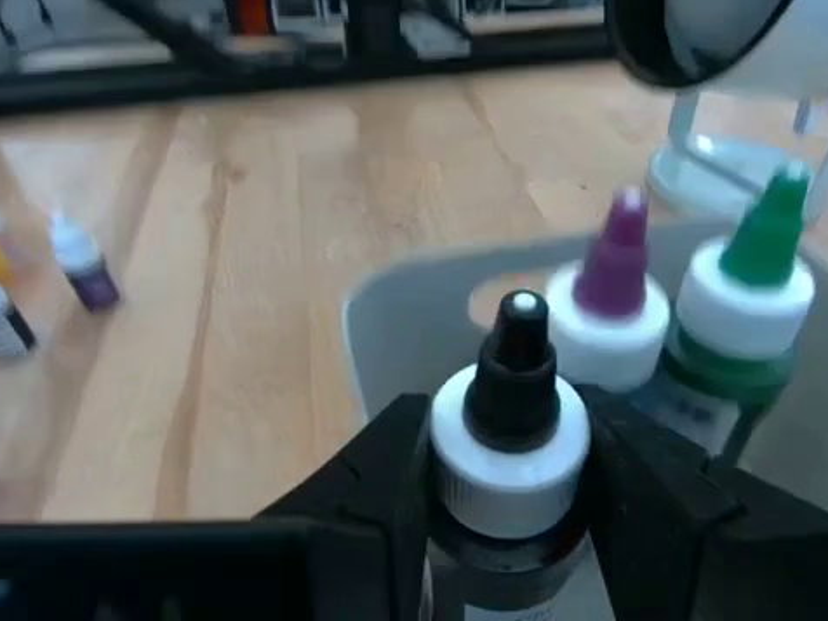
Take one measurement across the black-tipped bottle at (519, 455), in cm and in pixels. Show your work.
Real size ≈ 2.3 cm
Endpoints: (435, 455), (585, 455)
Apparent size = 585 − 435 = 150 px
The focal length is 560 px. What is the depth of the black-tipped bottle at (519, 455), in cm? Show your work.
Distance = focal length × real size ÷ apparent size = 560 × 2.3 ÷ 150 = 8.6 cm
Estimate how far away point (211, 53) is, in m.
0.47
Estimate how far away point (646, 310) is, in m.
0.12
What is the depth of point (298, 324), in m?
0.27
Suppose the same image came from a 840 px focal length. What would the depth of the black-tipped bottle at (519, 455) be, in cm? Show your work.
Distance = focal length × real size ÷ apparent size = 840 × 2.3 ÷ 150 = 12.9 cm
